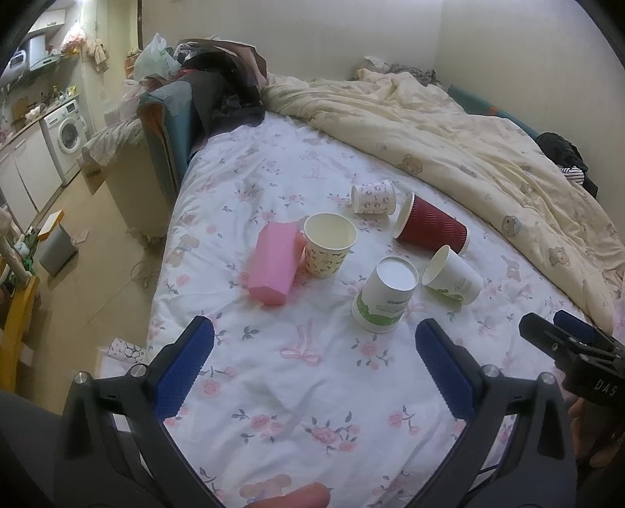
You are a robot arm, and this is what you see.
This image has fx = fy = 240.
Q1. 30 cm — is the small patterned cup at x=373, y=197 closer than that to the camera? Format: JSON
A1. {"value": false}

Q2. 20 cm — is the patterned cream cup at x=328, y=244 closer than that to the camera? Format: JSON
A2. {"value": false}

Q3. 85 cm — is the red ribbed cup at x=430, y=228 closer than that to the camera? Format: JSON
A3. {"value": true}

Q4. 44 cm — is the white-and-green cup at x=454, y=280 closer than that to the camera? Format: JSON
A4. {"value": true}

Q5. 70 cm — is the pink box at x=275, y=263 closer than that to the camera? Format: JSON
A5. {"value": true}

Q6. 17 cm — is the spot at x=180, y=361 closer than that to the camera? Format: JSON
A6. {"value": true}

